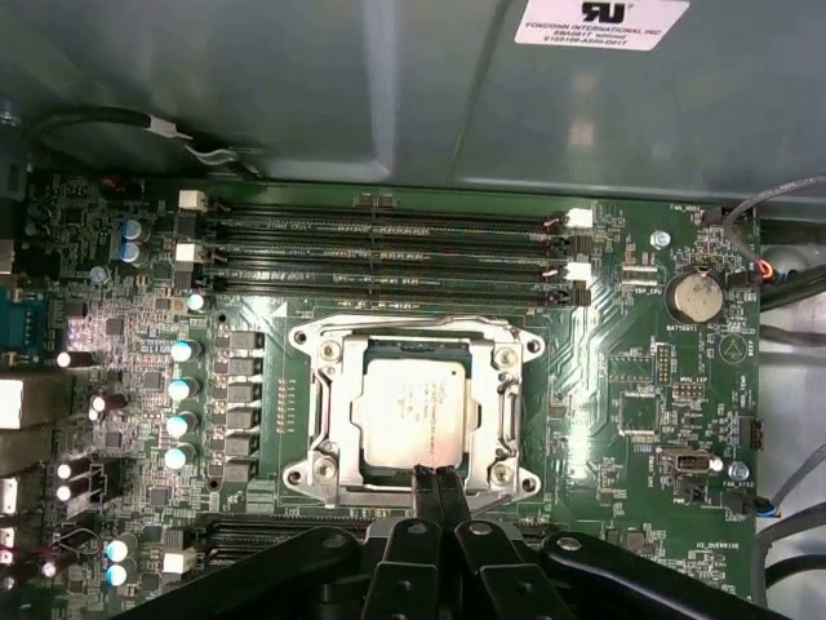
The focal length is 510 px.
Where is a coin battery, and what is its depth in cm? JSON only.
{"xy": [696, 299], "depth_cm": 20.8}
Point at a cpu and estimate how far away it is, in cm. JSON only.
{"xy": [413, 410], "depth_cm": 20.2}
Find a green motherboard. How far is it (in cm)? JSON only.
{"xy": [621, 375], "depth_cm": 21.2}
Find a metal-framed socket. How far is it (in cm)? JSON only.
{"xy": [318, 410], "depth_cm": 20.4}
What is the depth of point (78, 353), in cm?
20.0
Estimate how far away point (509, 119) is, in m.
0.150
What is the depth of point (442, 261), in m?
0.211
